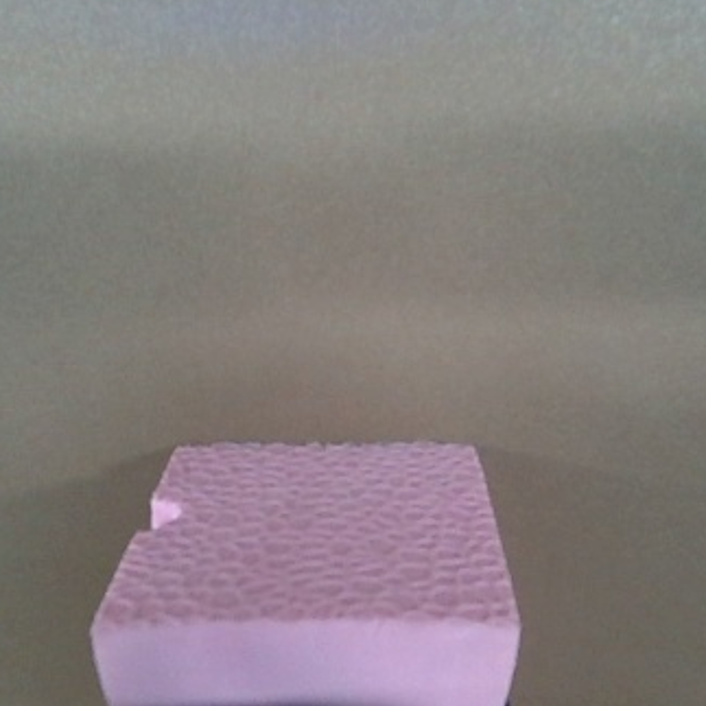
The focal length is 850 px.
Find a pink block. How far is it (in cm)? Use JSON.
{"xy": [309, 628], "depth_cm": 11.8}
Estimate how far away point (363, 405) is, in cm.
16.4
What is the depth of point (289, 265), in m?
0.154
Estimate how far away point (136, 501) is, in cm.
17.2
